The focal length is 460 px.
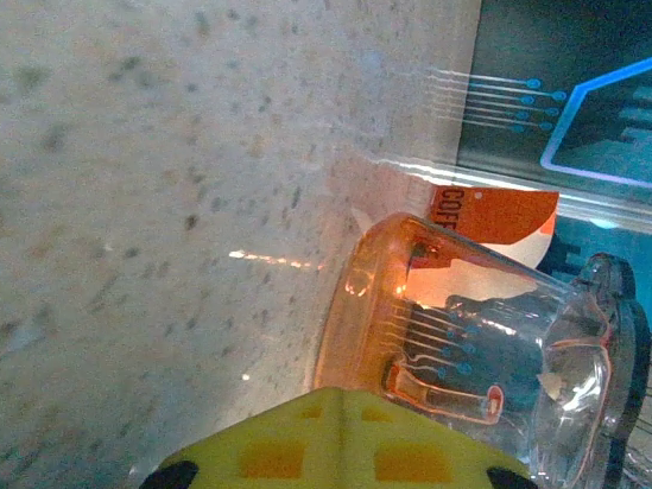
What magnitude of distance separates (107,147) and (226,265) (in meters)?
0.04

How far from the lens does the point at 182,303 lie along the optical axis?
0.07 m

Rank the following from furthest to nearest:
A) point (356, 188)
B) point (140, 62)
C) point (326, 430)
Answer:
point (356, 188), point (326, 430), point (140, 62)

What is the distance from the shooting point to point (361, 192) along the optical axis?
17.1 centimetres

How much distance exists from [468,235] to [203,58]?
433 millimetres

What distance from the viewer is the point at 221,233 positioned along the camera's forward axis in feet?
0.26

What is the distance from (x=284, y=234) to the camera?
0.11m

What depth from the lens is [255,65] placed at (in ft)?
0.25

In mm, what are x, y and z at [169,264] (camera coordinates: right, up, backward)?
(-22, -3, -66)

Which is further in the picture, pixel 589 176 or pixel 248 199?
pixel 589 176

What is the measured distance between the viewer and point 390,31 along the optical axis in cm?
15.5

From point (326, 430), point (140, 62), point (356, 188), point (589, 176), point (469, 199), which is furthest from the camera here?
point (589, 176)

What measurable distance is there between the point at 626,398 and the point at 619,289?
3.5cm

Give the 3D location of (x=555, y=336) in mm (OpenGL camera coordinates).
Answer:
(77, -31, -152)

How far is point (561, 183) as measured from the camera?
84.4 cm

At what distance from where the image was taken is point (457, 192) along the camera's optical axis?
0.52 meters

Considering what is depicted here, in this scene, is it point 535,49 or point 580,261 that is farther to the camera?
point 580,261

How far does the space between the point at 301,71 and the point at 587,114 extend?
2.315 ft

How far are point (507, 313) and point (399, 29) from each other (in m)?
0.11

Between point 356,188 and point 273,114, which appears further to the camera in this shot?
point 356,188

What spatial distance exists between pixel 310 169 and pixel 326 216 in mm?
24

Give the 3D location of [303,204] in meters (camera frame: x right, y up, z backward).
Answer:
(-0.005, 0.010, -0.113)

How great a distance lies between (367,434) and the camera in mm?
70
